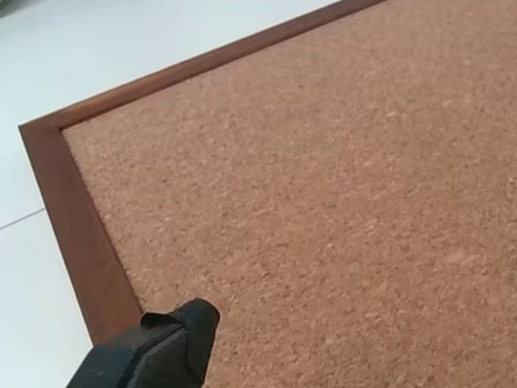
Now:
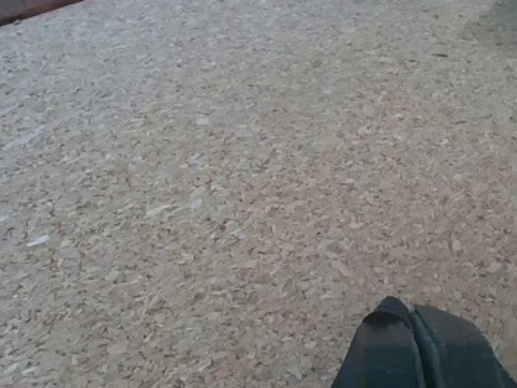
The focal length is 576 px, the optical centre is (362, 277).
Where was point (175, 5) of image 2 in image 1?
[443, 0]
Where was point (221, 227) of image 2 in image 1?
[481, 109]
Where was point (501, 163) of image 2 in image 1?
out of view
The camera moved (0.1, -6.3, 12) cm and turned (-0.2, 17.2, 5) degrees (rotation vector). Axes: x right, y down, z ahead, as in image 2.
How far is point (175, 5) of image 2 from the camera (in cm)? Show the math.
In image 1: (443, 0)
Lens distortion: too large to triangulate
Depth ≈ 20.3 cm
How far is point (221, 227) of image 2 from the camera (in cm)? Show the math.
In image 1: (481, 109)
Lens distortion: small
Without the rotation = (481, 109) rotated by (0.2, -17.2, -5) degrees = (292, 107)
Parallax in y = 107 − 227 = -120 px
Pixels from centre = 107 − 277 = -170 px
Depth = (focal length × move down − pixels from centre × move ahead) ÷ parallax = (576 × (-6.3) − (-170) × 12) ÷ (-120) = (-3628.8 − (-2040)) ÷ (-120) = -1588.8 ÷ (-120) = 13.2 cm
